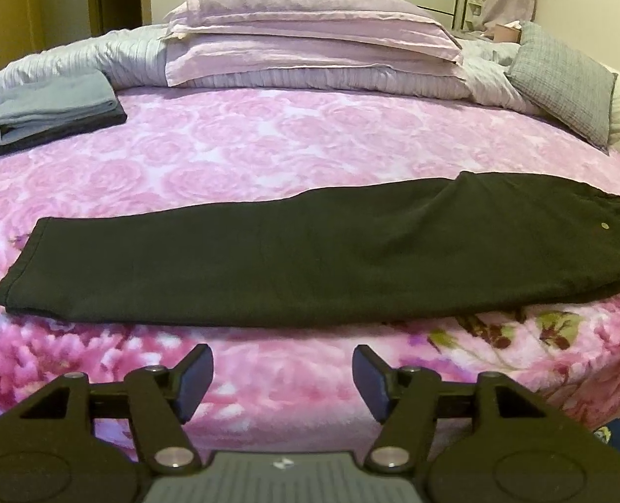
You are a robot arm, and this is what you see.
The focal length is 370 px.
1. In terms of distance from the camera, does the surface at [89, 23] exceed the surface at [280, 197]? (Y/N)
Y.
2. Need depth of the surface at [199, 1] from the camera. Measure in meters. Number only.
0.682
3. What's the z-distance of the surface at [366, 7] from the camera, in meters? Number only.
0.749
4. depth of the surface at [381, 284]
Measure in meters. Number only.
0.316
